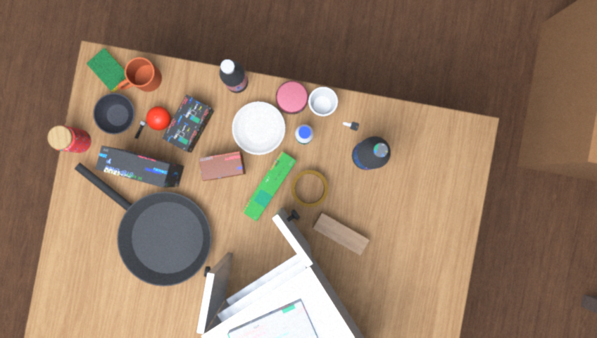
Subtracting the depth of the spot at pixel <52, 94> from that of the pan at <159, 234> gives -0.83 m.
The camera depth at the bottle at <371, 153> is 1.45 m.
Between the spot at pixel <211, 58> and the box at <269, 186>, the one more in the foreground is the box at <269, 186>.
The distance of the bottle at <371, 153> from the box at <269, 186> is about 0.33 m.
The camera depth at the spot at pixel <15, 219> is 2.52 m.
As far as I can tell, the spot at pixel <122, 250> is 1.66 m from the camera.
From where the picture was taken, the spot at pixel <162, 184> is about 1.50 m away.
